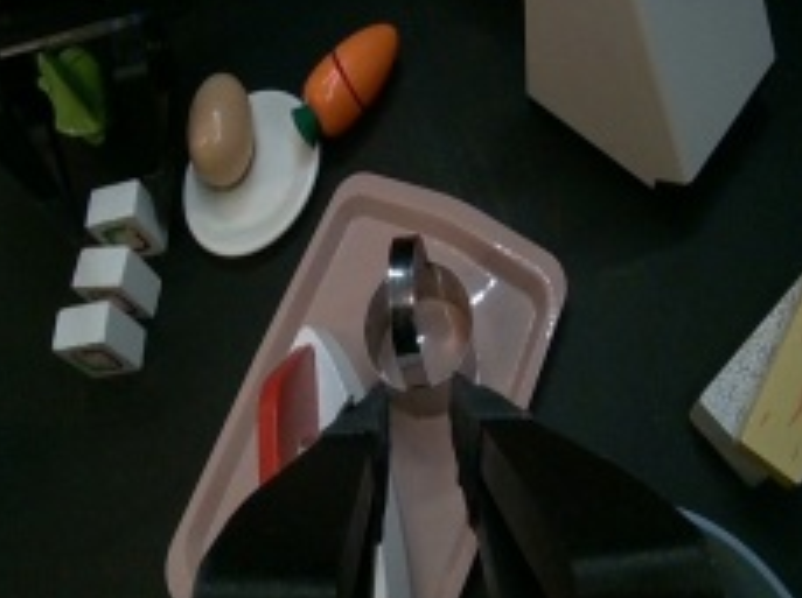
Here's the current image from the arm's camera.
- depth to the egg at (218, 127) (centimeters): 39.5
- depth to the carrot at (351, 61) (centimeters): 38.9
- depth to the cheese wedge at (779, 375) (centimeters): 23.8
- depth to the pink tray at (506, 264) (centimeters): 31.9
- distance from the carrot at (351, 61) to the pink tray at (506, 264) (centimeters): 16.5
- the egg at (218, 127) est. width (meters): 0.048
